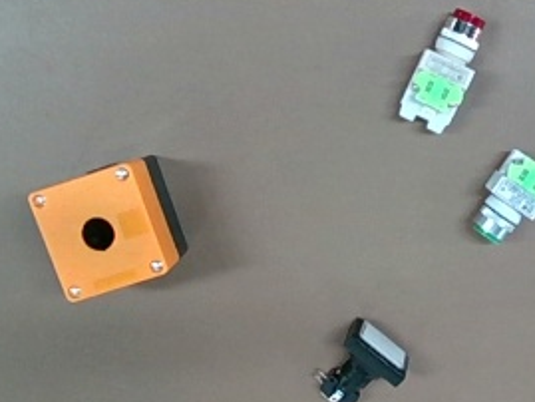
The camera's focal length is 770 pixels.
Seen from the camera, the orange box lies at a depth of 51.4 centimetres.
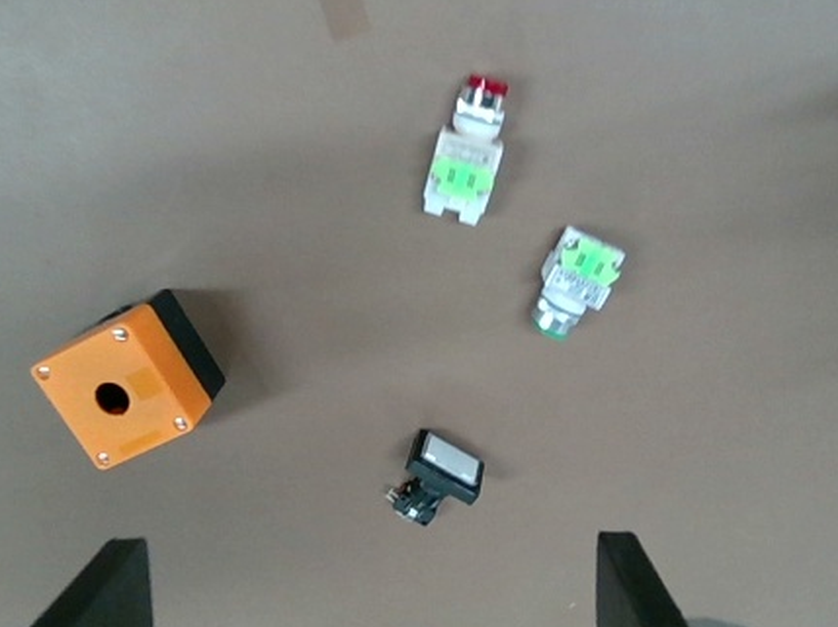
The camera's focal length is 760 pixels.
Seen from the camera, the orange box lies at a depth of 44.1 centimetres.
